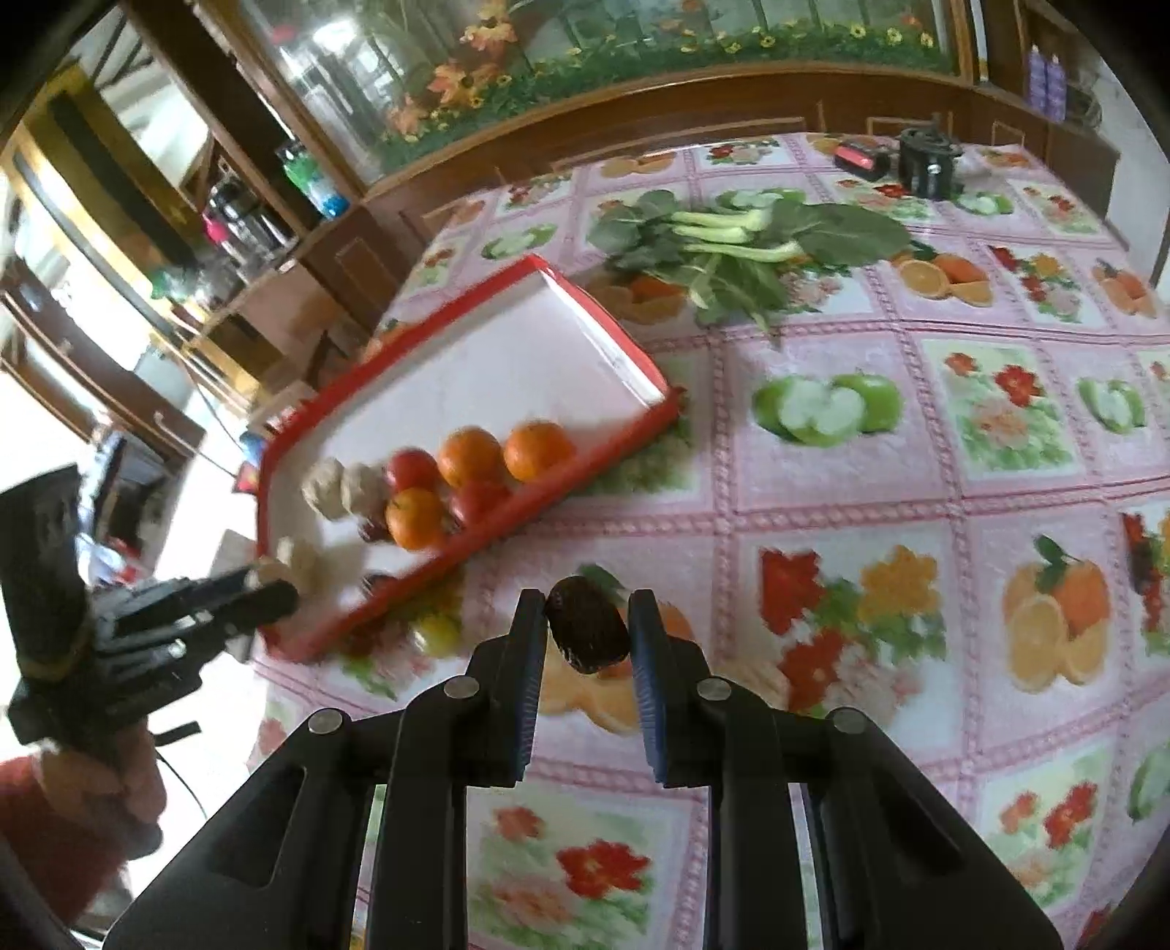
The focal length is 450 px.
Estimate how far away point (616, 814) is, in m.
0.158
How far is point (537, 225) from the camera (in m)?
0.406
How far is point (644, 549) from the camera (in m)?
0.214
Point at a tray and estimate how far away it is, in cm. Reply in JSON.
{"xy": [526, 344], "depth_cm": 31.0}
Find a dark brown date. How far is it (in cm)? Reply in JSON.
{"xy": [586, 628], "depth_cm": 11.5}
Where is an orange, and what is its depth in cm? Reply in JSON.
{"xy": [538, 446], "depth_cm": 22.4}
